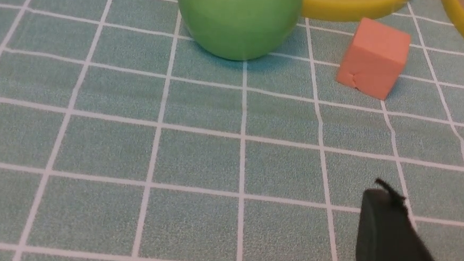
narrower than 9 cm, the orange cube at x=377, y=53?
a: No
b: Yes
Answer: b
